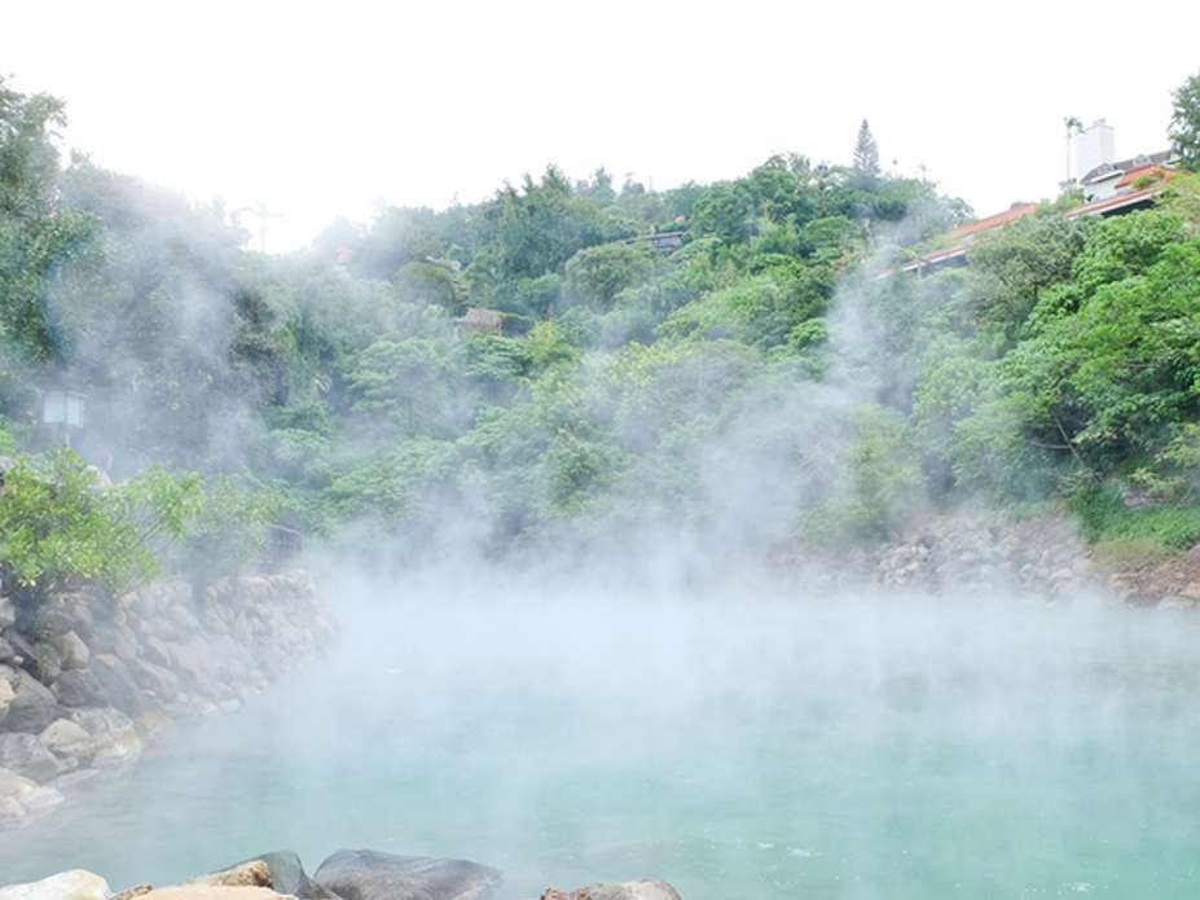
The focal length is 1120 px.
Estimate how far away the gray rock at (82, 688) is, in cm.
720.3
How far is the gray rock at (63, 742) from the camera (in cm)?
664.8
